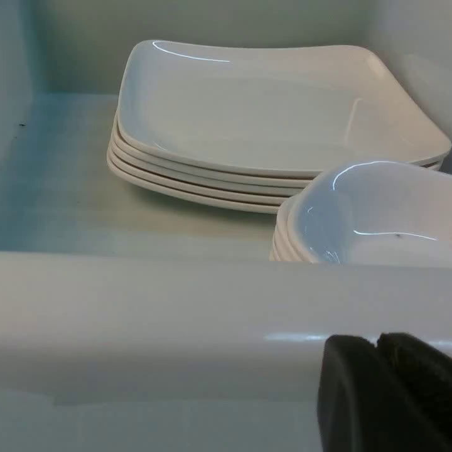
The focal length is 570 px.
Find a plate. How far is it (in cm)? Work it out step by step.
Location: (257, 112)
Opposite edges: (119, 106), (424, 114)
Size in the image = sqrt((424 - 119)^2 + (114 - 106)^2) = 305 px
Physical size: about 23.4 cm
Distance from the camera = focal length * physical size / size in the image = 570 * 23.4 / 305 = 43.7 cm
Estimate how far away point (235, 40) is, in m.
0.570
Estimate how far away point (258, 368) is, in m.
0.122
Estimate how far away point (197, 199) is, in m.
0.396
